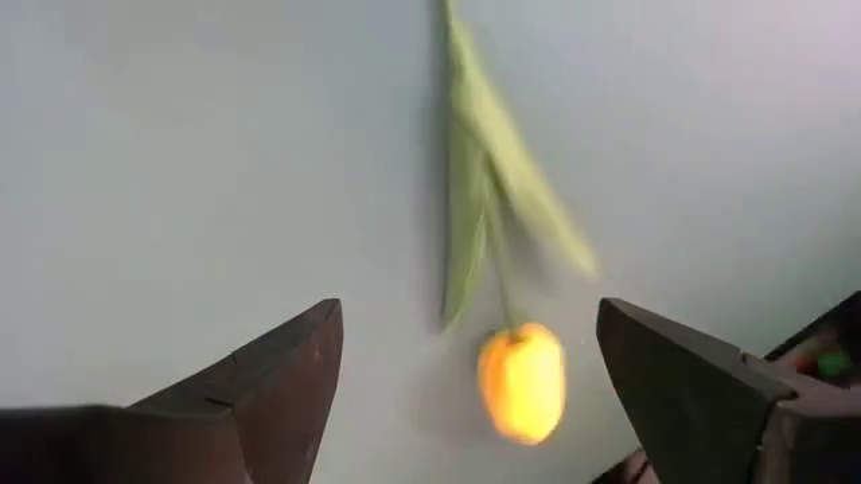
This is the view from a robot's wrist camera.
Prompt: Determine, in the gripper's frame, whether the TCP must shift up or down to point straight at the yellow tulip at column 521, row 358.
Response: Down

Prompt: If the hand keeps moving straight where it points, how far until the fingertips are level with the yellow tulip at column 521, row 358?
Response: Approximately 4.5 centimeters

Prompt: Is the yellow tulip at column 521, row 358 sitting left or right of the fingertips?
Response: Right

